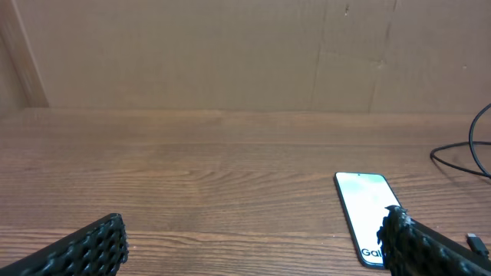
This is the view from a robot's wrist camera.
The fingertips would draw even with the phone at (365, 192) after a forward move of 0.207 metres.
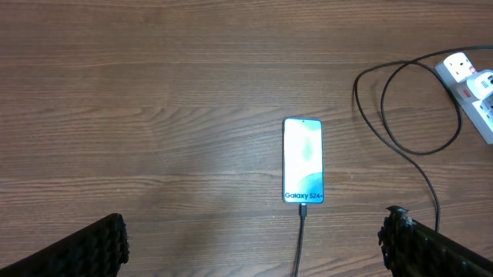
The fingertips would draw even with the phone at (303, 161) after a forward move of 0.329 metres.
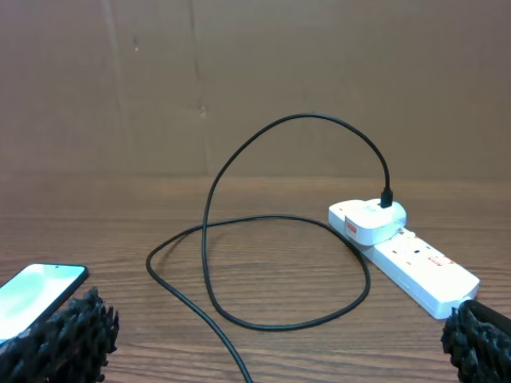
The fingertips would draw even with the phone at (34, 293) after a forward move of 0.201 metres.
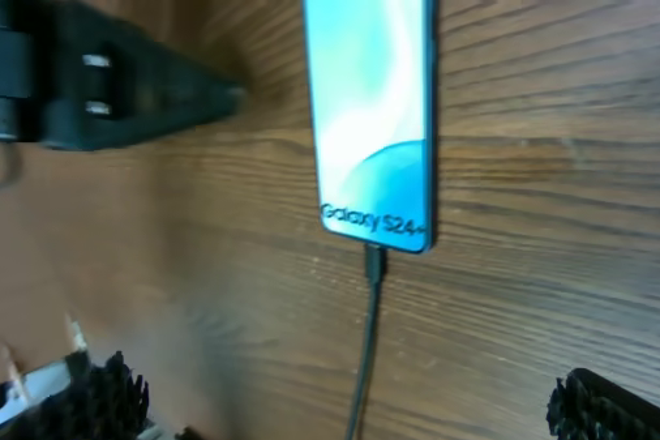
The fingertips would draw even with the phone at (369, 37) after a forward move of 0.141 metres.
